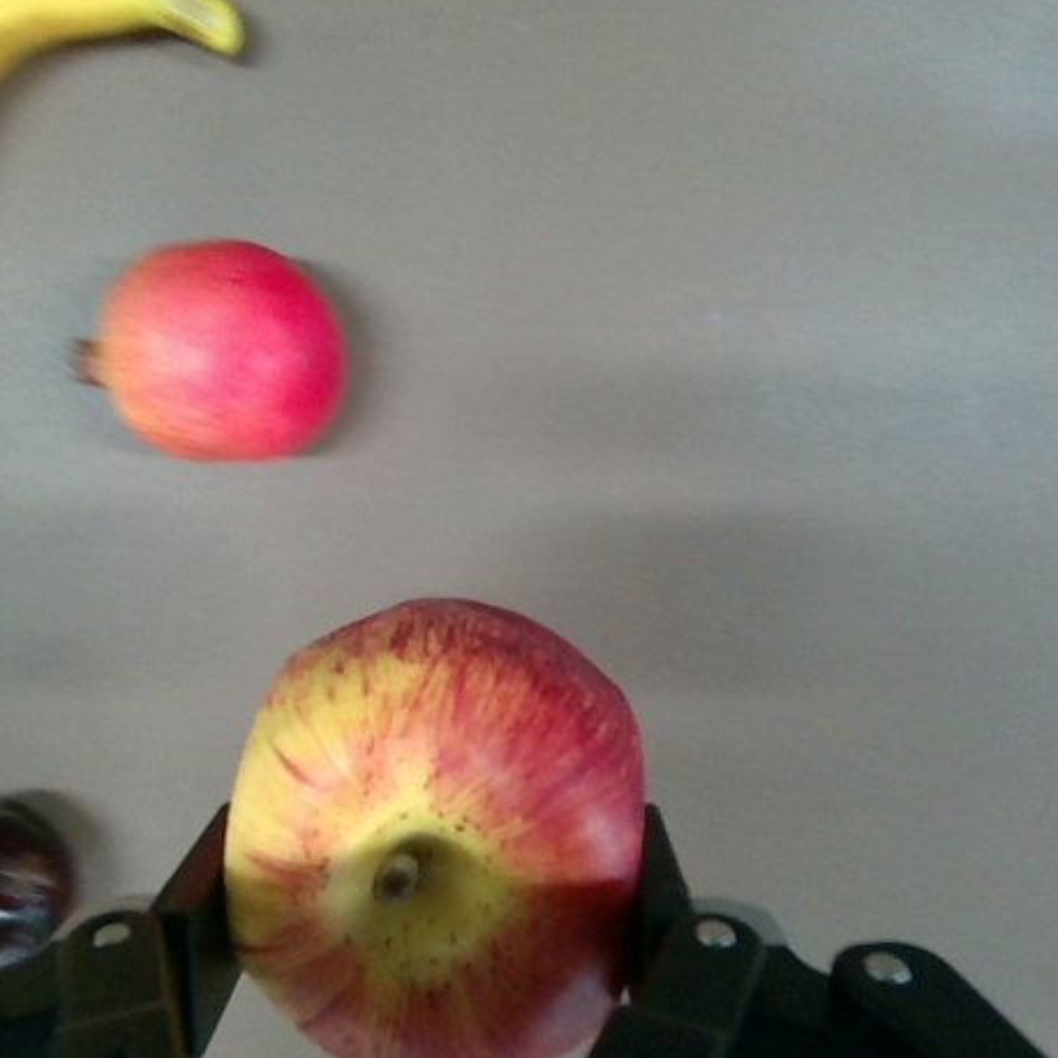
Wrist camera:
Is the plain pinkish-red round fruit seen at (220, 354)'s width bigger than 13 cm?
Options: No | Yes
No
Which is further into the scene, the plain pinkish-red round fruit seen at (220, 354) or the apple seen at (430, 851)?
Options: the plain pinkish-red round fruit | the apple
the plain pinkish-red round fruit
